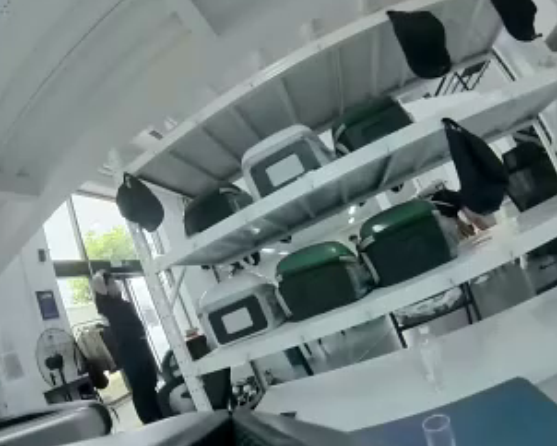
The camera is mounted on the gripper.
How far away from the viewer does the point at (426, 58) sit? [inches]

about 31.1 in

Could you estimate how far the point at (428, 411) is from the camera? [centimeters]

about 67.2 cm

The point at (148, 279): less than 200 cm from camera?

yep

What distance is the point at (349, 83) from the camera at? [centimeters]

about 122.3 cm

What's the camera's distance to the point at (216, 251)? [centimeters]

about 125.1 cm

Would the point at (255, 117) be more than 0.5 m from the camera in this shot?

yep

